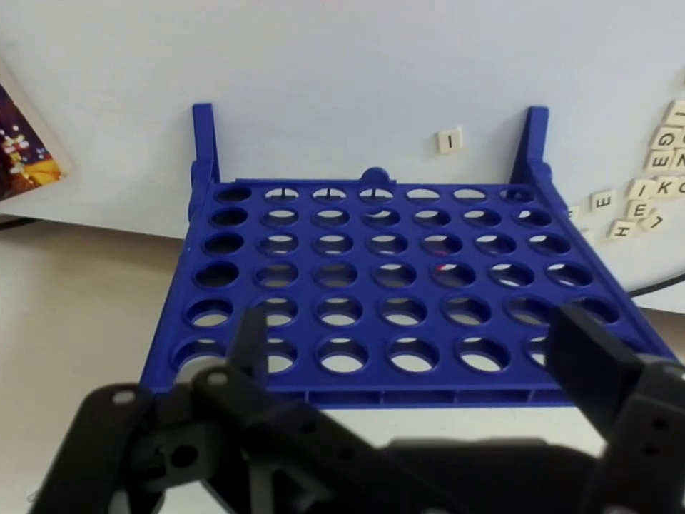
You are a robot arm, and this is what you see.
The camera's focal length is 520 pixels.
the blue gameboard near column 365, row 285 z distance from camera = 30 centimetres
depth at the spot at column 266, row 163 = 43 centimetres
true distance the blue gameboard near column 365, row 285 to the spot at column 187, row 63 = 22 centimetres
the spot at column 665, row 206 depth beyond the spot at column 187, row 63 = 11 centimetres
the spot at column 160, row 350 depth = 25 centimetres
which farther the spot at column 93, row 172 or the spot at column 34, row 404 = The spot at column 93, row 172
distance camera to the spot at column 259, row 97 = 40 centimetres
